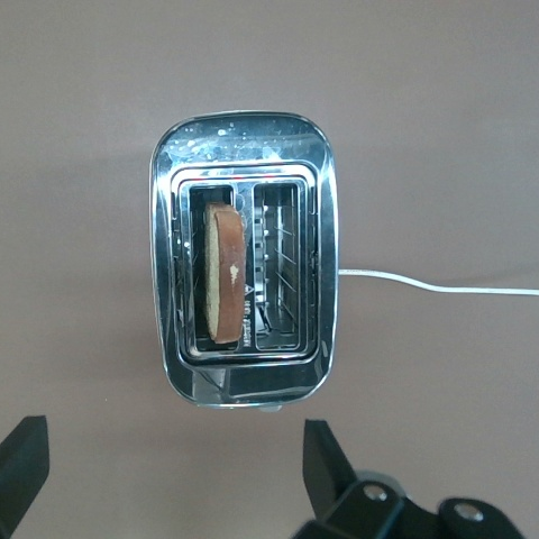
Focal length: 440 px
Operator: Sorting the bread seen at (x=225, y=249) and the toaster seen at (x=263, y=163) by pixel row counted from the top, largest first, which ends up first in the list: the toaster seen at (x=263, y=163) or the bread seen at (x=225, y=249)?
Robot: The bread.
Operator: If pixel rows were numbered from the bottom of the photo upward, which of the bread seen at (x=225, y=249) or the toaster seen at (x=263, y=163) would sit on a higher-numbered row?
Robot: The toaster.
